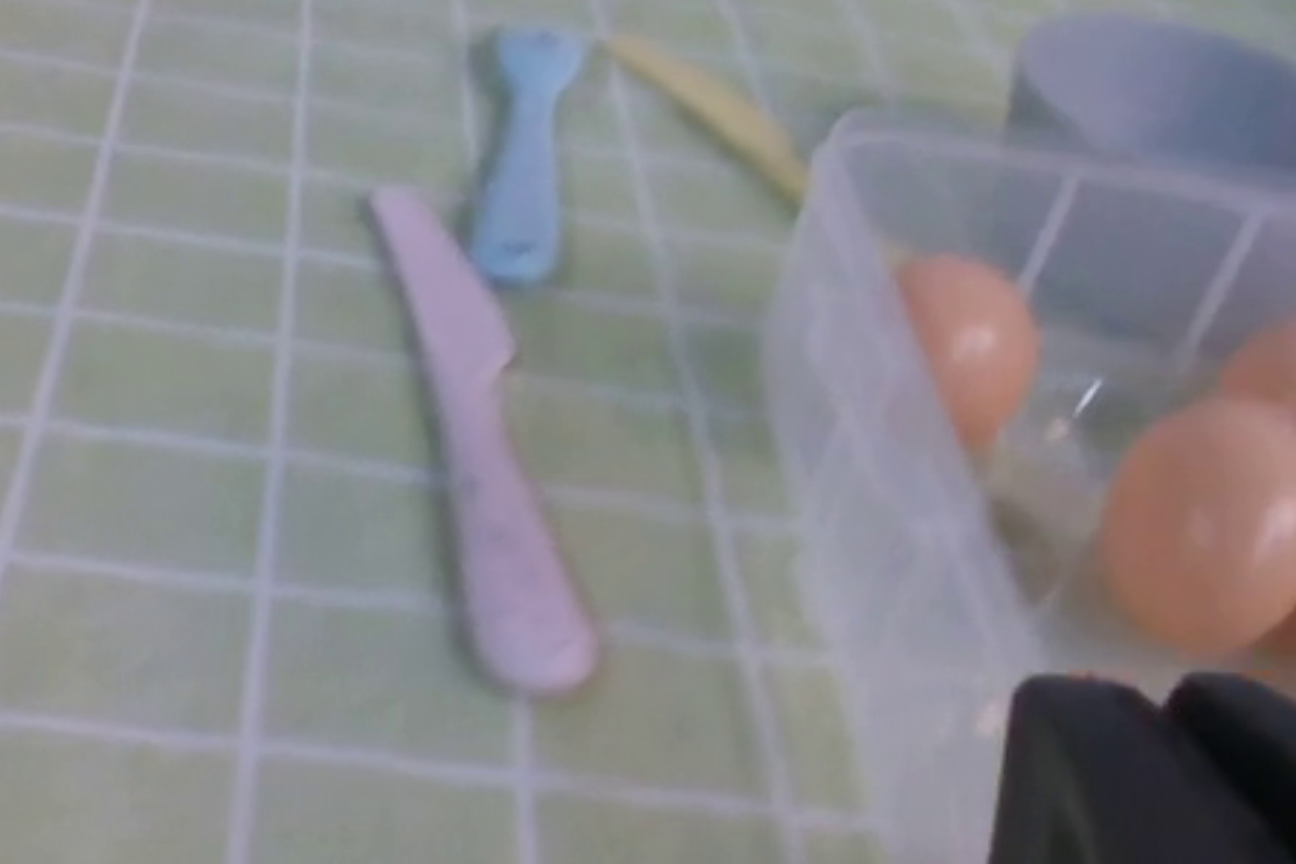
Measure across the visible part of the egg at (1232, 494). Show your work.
Physical size ~ 5.3 cm
Edges: (1151, 637), (1281, 410)
Apparent size = sqrt((1281 - 1151)**2 + (637 - 410)**2) = 262 px
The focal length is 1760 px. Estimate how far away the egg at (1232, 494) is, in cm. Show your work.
Depth = focal length * physical size / apparent size = 1760 * 5.3 / 262 = 35.6 cm
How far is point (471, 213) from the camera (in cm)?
45.8
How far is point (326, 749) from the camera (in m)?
0.301
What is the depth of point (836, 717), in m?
0.334
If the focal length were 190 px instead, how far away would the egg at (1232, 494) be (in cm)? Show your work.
Depth = focal length * physical size / apparent size = 190 * 5.3 / 262 = 3.8 cm
